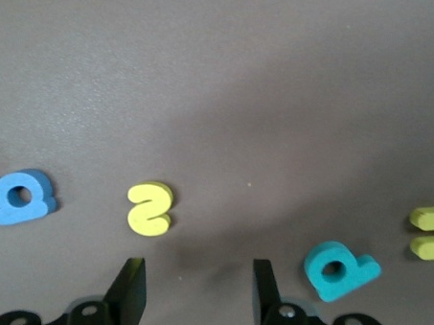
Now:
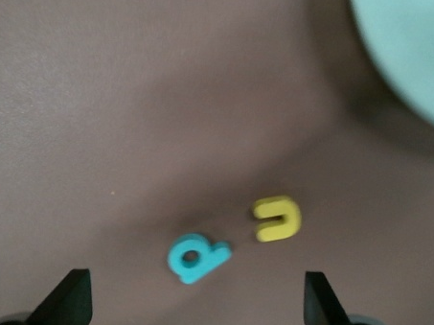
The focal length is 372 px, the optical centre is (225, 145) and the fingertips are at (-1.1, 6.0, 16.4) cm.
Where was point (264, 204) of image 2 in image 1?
[425, 215]
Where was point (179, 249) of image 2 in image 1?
[319, 258]
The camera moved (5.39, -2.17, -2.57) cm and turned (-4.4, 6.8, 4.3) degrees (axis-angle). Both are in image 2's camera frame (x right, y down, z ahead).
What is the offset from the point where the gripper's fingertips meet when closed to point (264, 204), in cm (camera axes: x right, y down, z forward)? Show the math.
Match in image 1: (425, 215)
Lens distortion: small
Corrected for the turn = (425, 215) rotated by (4.4, -6.8, -4.3) degrees = (373, 170)
Shift in x = 373 - 264 = 109 px
Pixels from centre = 373 - 225 = 148 px
Depth = (focal length * move right - pixels from centre * move ahead) / shift = (372 * 5.39 - 148 * (-2.57)) / 109 = (2005.08 - (-380.36)) / 109 = 2385.44 / 109 = 21.9 cm
Right of the camera = (x - centre x) * depth / focal length = (264 - 225) * 21.9 / 372 = 2.3 cm
Down from the camera = (y - centre y) * depth / focal length = (204 - 145) * 21.9 / 372 = 3.5 cm
From the fingertips = (right, down, depth) - fingertips = (2.3, 3.5, 21.9) - (-1.1, 6.0, 16.4) = (3.4, -2.5, 5.5) cm
Would the fingertips close on that exact spot? no
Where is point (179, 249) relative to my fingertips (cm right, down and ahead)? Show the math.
Match in image 1: (319, 258)
Lens distortion: small
Corrected for the turn = (319, 258) rotated by (4.4, -6.8, -4.3) degrees = (279, 220)
Shift in x = 279 - 179 = 100 px
Pixels from centre = 279 - 225 = 54 px
Depth = (focal length * move right - pixels from centre * move ahead) / shift = (372 * 5.39 - 54 * (-2.57)) / 100 = (2005.08 - (-138.78)) / 100 = 2143.86 / 100 = 21.4 cm
Right of the camera = (x - centre x) * depth / focal length = (179 - 225) * 21.4 / 372 = -2.6 cm
Down from the camera = (y - centre y) * depth / focal length = (249 - 145) * 21.4 / 372 = 6.0 cm
From the fingertips = (right, down, depth) - fingertips = (-2.6, 6.0, 21.4) - (-1.1, 6.0, 16.4) = (-1.5, 0.0, 5.0) cm
Would the fingertips close on that exact spot? no
